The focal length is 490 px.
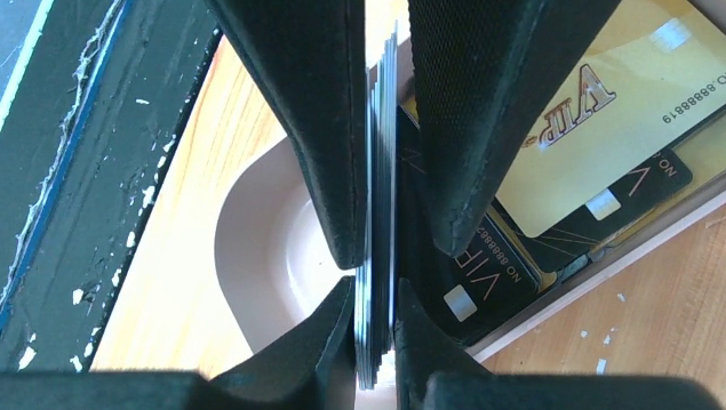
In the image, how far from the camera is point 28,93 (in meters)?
0.29

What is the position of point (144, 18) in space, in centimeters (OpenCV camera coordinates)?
(-11.5, -9.8, 27.1)

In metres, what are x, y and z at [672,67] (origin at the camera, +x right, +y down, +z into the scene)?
(0.097, -0.043, 0.149)

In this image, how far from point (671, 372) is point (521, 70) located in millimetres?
146

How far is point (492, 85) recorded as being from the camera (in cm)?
7.1

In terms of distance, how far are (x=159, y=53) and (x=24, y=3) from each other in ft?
0.37

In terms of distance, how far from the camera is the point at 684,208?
14.2cm

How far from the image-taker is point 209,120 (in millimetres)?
245

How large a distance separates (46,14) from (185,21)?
0.330ft

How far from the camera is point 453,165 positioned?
3.60 inches

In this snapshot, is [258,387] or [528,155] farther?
[528,155]

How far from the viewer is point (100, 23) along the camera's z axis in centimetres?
28.2

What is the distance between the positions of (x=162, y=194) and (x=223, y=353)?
8.4 cm

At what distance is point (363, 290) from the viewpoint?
0.11 meters

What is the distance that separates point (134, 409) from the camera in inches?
1.29

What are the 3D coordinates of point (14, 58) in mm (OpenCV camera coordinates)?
(-203, -85, 303)

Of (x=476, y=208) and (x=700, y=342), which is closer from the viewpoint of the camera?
(x=476, y=208)

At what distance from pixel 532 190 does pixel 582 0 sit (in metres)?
0.10

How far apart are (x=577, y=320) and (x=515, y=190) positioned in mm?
53

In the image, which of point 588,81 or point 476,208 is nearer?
point 476,208

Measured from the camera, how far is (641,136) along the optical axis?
14.9cm

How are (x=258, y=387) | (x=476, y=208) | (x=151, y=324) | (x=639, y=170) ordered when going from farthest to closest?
(x=151, y=324) > (x=639, y=170) > (x=476, y=208) > (x=258, y=387)

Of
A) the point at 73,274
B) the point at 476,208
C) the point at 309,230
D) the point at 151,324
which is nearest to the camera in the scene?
the point at 476,208
